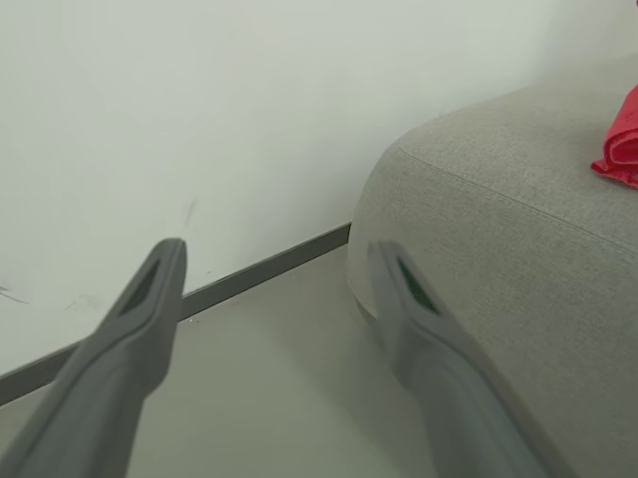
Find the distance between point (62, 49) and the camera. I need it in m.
0.482 m or so.
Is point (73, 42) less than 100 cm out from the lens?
yes
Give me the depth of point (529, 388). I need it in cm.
Roughly 47.9 cm from the viewpoint.
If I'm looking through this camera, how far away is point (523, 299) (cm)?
Estimated at 45.4 cm.
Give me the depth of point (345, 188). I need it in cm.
Roughly 91.3 cm.
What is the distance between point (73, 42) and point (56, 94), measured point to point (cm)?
They're about 6.3 cm apart.
